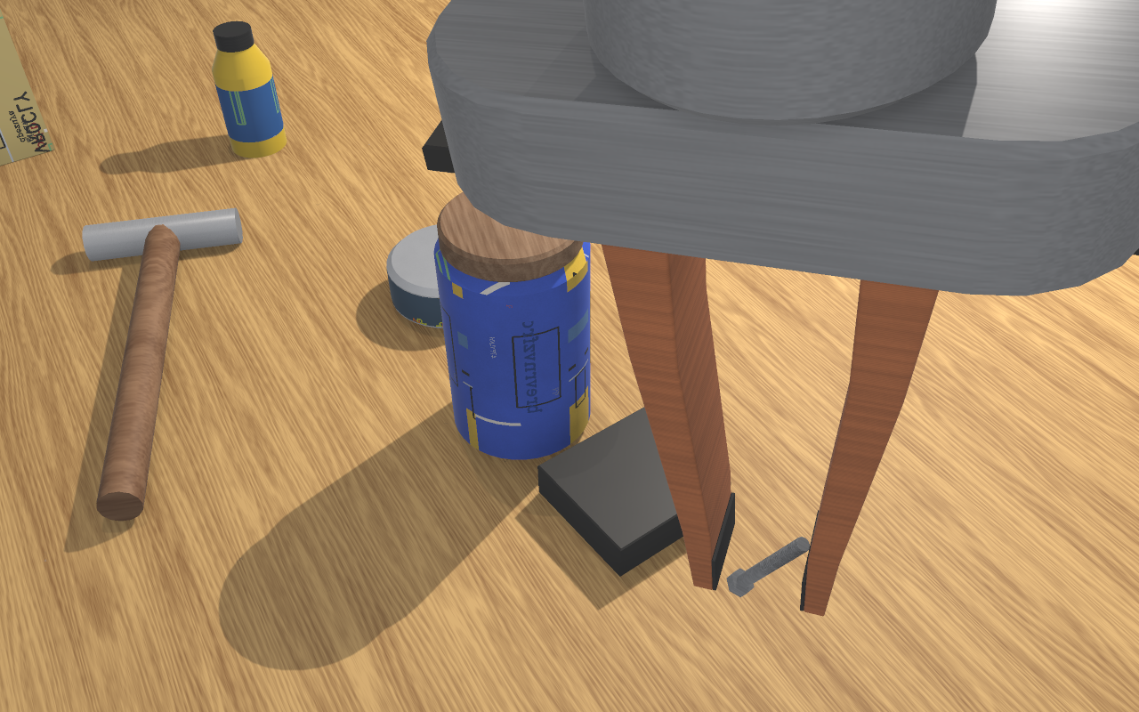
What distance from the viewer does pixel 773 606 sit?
554 mm

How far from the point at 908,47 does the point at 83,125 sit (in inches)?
37.77

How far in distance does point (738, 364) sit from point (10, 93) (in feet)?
2.099

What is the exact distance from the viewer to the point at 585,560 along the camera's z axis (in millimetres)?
578

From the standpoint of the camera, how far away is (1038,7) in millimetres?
155

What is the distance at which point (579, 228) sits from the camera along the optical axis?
16.8 centimetres

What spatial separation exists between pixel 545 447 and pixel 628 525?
0.083 metres

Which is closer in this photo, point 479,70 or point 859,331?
point 479,70

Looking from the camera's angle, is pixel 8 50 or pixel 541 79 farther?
pixel 8 50

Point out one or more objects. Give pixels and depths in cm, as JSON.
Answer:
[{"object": "jar", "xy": [513, 333], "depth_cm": 56.0}, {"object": "hammer", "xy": [146, 338], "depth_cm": 68.5}]

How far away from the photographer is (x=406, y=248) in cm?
73.8

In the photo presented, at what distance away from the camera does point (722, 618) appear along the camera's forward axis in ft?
1.799

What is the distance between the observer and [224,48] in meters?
0.843

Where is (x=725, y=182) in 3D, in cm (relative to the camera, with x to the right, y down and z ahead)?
(2.3, -2.5, 15.2)

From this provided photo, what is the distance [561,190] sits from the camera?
0.163 metres

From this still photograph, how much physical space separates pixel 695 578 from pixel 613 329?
0.462m

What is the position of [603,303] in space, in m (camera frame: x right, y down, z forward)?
(0.024, -0.038, 0.745)

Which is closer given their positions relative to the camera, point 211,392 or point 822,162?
point 822,162
